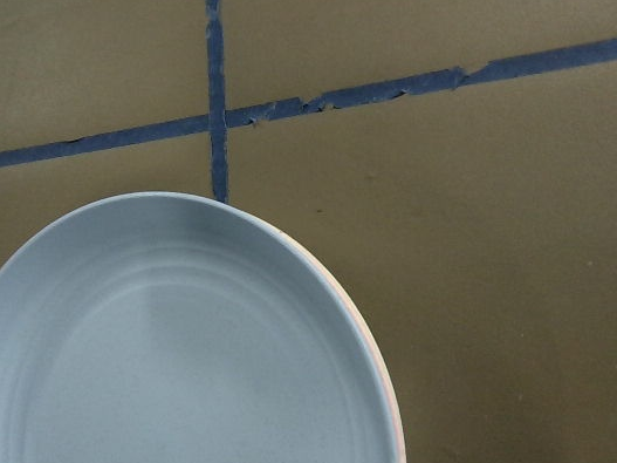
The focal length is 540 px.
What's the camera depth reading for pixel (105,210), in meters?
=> Approx. 0.260 meters
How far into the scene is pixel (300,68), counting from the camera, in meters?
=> Approx. 0.280 meters
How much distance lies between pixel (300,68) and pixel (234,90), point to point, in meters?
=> Approx. 0.038 meters
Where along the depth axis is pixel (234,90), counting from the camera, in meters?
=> Approx. 0.290 meters
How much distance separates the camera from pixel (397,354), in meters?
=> Approx. 0.246 meters
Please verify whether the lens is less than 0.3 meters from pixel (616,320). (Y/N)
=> Y
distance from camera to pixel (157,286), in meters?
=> Approx. 0.269 meters
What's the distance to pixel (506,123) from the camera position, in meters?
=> Approx. 0.245 meters
